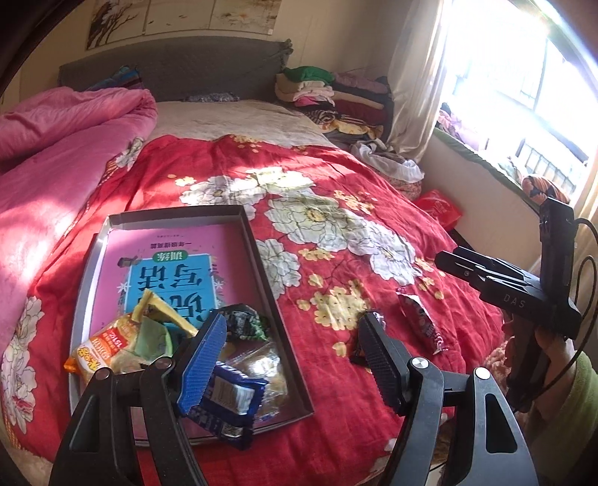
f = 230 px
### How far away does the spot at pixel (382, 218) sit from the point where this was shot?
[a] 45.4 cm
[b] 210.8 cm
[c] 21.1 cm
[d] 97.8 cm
a

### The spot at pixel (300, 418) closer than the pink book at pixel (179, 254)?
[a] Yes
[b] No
a

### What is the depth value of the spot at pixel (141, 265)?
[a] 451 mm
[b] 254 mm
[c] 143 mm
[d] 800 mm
b

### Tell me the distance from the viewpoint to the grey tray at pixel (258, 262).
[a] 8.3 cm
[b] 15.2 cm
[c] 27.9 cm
c

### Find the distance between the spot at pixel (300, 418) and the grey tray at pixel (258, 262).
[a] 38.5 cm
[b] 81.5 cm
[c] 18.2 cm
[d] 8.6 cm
c

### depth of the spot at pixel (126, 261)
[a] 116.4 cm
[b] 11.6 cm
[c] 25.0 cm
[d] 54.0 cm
c

